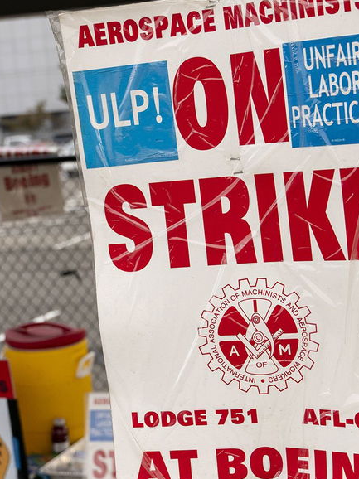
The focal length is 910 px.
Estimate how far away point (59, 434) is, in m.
3.91
